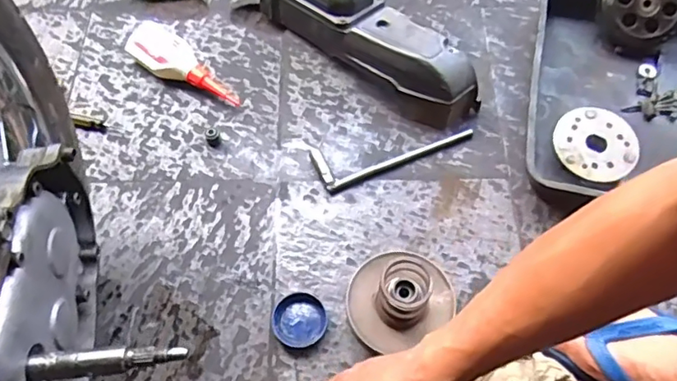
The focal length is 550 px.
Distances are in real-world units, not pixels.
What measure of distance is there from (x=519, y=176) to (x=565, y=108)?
5.08 inches

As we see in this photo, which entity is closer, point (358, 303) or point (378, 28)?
point (358, 303)

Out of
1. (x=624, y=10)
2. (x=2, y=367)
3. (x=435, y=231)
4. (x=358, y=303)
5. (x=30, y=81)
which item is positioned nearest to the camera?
(x=2, y=367)

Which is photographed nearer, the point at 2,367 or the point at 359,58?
the point at 2,367

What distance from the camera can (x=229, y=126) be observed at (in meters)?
0.744

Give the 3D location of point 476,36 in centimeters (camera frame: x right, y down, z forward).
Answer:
(20.3, -22.6, 81.0)

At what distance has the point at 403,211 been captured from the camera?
0.687 metres

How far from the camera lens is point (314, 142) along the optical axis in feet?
2.395

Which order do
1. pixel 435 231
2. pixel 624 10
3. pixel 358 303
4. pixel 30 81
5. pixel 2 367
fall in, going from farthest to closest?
pixel 624 10 → pixel 435 231 → pixel 358 303 → pixel 30 81 → pixel 2 367

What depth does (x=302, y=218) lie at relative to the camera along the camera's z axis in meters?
0.683

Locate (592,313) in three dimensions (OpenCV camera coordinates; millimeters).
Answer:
(181, 87, 392)

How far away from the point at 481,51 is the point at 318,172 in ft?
1.011

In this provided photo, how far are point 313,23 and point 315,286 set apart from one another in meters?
0.362

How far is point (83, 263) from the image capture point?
0.440 m

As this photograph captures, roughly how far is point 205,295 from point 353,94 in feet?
1.092

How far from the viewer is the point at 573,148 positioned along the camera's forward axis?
695 millimetres

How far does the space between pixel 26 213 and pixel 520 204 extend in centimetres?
54.3

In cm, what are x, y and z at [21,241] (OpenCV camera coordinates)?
(-19.6, 3.2, 34.1)

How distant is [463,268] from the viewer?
65.1cm

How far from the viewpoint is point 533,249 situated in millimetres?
410

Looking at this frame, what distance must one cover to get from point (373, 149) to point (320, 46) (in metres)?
0.173

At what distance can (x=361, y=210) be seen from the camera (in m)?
0.687
